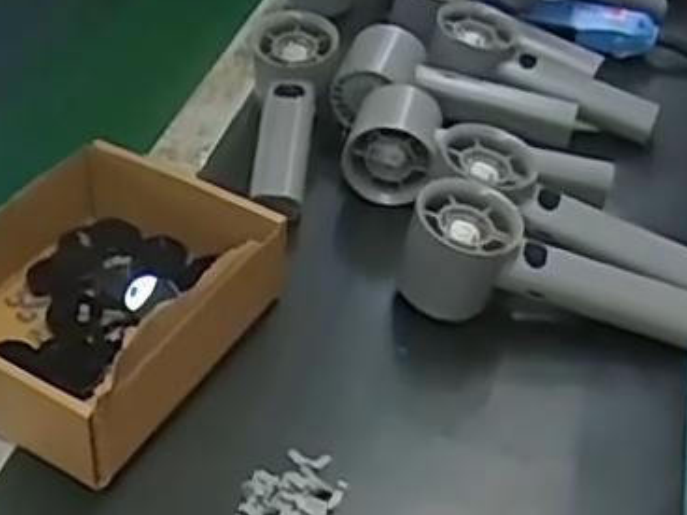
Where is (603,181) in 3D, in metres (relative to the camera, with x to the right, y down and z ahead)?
(0.156, -0.046, 0.652)

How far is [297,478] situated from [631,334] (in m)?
0.201

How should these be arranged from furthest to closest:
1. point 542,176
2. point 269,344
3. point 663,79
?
point 663,79 > point 542,176 > point 269,344

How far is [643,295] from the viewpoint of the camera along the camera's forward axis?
1.887ft

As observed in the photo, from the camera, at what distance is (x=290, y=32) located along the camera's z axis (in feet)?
2.328

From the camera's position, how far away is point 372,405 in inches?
21.09

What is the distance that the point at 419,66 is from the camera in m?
0.701

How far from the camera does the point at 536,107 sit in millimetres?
701

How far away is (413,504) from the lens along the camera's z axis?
49.7 cm

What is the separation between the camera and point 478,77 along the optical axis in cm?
70.2

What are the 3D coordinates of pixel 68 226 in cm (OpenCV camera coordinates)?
(-16.4, -1.8, 61.7)

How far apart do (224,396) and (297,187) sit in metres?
0.164

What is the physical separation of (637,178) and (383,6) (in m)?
0.267

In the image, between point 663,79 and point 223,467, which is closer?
point 223,467

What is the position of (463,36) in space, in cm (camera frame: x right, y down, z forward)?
(8.2, -15.1, 72.4)

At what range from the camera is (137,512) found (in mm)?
476

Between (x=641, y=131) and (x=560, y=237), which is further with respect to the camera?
(x=641, y=131)

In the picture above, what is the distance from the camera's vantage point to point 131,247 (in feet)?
1.970

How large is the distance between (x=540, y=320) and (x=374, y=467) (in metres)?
0.137

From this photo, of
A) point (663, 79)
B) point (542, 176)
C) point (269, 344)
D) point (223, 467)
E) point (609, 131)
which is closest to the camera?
point (223, 467)

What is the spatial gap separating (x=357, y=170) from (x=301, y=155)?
36 mm

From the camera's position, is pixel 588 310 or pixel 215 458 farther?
pixel 588 310

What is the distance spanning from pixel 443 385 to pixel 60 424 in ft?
0.648
